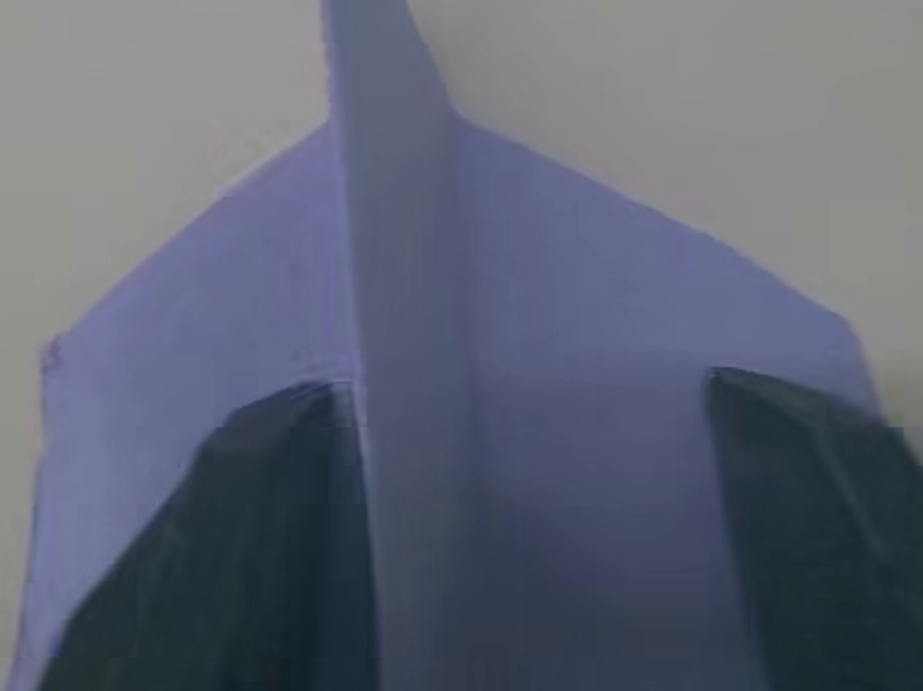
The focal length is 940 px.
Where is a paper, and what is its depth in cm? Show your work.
Location: (526, 329)
Endpoints: (108, 297), (868, 389)
Apparent size = √((868 - 108)² + (389 - 297)²) = 766 px
Actual size ≈ 8.9 cm
Depth = focal length · actual size / apparent size = 940 · 8.9 / 766 = 10.9 cm
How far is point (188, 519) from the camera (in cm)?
6.8
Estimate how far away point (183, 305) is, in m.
0.11
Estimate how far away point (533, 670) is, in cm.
8.8
